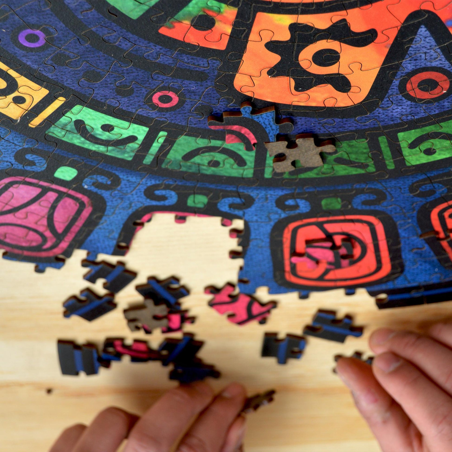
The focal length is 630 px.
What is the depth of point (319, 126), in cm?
26.4
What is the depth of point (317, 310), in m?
0.348
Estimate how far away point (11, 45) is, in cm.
23.7
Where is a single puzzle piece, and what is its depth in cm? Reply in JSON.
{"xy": [298, 153], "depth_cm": 27.1}
